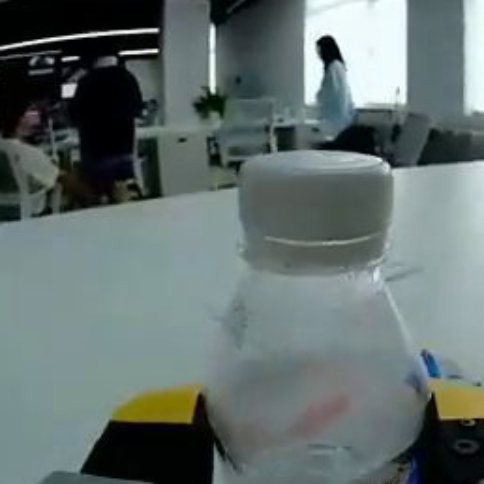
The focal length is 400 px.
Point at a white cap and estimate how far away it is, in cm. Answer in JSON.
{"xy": [314, 207], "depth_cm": 7.0}
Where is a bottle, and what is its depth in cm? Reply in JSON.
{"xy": [319, 389], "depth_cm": 7.6}
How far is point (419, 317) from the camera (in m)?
0.415
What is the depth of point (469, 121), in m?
2.705
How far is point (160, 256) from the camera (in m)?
0.590
